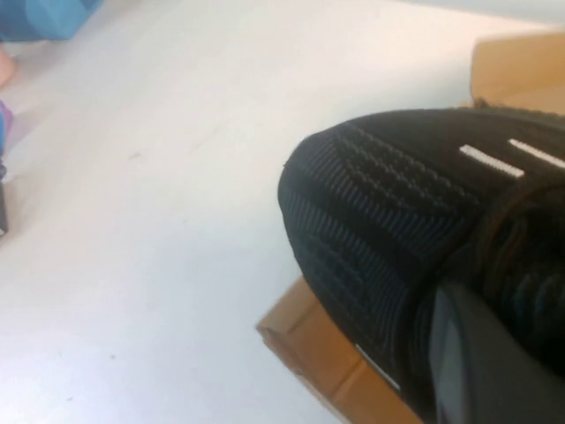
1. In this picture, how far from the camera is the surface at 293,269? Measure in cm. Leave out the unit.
48.3
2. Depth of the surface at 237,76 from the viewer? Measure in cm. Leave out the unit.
70.9
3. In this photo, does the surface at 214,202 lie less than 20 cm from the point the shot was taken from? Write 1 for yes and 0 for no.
0
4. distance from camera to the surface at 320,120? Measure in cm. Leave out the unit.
59.6
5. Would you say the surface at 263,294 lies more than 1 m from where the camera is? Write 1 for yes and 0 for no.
0
